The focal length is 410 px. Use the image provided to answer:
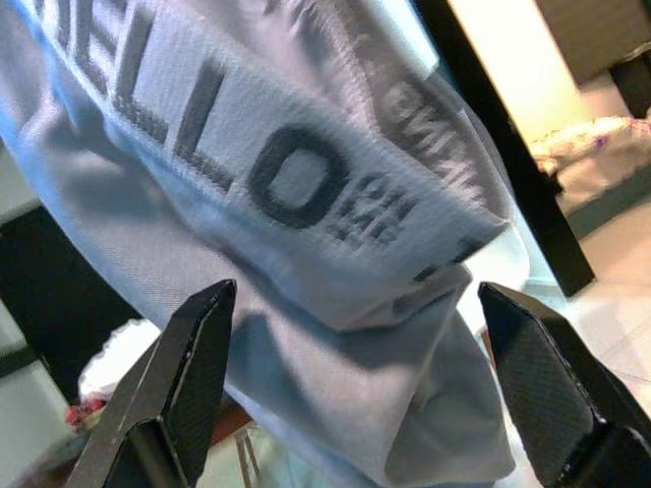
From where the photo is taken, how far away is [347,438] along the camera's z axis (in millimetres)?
120

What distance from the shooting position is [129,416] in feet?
0.223

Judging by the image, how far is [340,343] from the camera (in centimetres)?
11.9

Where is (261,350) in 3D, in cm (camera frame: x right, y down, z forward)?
(-1.8, 3.1, 11.4)

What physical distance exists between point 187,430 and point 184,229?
5.4cm

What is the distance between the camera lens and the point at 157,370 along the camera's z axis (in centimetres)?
7.6

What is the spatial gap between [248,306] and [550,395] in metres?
0.075

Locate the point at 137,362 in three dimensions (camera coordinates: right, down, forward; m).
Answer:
(-0.037, 0.024, 0.080)

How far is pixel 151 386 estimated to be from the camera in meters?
0.073

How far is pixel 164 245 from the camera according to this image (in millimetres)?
113

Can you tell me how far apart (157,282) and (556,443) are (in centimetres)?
10.2

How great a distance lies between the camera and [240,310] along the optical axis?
4.43 inches

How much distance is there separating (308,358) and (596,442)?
0.071 m

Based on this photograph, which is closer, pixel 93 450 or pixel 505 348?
pixel 93 450

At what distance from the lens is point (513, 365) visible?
95 millimetres

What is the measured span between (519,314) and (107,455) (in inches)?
3.41

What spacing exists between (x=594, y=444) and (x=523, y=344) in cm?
2.5

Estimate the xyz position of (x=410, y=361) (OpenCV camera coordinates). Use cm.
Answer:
(2.3, 3.3, 11.2)

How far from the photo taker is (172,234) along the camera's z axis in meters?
0.113

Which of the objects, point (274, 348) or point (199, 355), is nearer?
point (199, 355)
